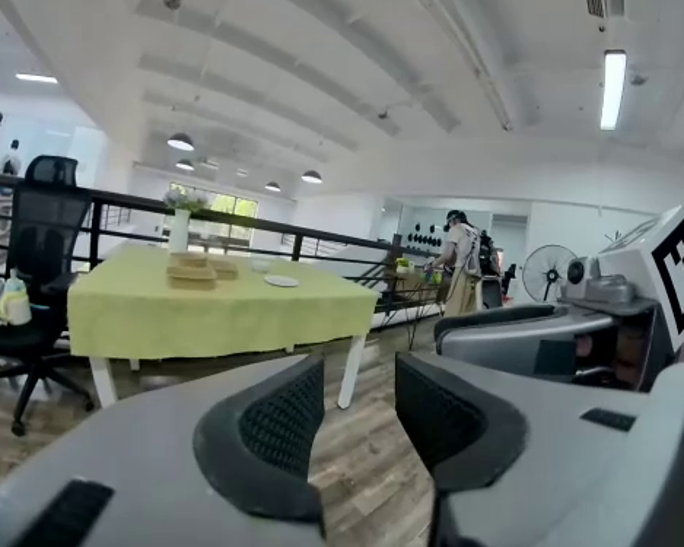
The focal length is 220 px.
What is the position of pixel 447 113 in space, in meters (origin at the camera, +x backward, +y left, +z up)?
(-3.201, -1.951, 3.008)

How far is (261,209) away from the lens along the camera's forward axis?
22.687 ft

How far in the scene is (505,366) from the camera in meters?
0.104

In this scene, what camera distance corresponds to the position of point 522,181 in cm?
283.7

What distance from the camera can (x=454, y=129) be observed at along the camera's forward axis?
11.773ft

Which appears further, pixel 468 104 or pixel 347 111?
pixel 347 111

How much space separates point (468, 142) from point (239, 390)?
506.7 cm

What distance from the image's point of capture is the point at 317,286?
1.042 metres

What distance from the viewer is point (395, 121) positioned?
3984 mm

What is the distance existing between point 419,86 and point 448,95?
52.4 cm

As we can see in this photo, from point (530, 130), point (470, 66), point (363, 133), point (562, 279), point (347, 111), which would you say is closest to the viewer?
point (470, 66)

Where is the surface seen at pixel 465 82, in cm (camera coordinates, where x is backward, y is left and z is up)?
(-223.9, -181.7, 283.0)

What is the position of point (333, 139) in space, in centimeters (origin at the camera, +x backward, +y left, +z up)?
(-514.7, 28.6, 351.5)

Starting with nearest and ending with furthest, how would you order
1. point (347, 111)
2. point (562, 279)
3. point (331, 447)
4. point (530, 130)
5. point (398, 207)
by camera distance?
point (331, 447) → point (562, 279) → point (530, 130) → point (347, 111) → point (398, 207)

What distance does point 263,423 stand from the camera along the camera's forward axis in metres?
0.071

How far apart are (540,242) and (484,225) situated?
6.838ft

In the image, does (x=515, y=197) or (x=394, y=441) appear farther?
(x=515, y=197)

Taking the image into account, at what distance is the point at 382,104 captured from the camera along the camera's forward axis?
3519mm

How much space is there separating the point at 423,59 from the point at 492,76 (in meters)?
1.003

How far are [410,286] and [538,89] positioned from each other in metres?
3.453

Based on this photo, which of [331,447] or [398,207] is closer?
[331,447]

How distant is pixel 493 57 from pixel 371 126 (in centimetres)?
327.4

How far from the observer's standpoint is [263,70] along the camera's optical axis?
3012 mm
